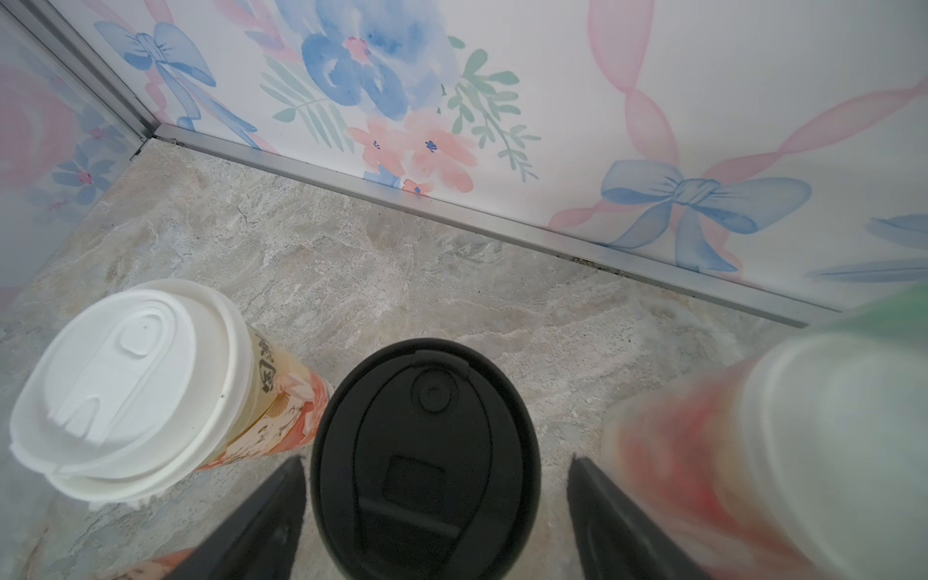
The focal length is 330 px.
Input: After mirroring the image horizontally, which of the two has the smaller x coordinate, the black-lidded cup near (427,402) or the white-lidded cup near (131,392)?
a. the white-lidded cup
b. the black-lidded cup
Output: b
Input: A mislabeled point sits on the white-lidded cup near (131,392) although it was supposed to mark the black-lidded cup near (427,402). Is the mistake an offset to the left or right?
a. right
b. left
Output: b
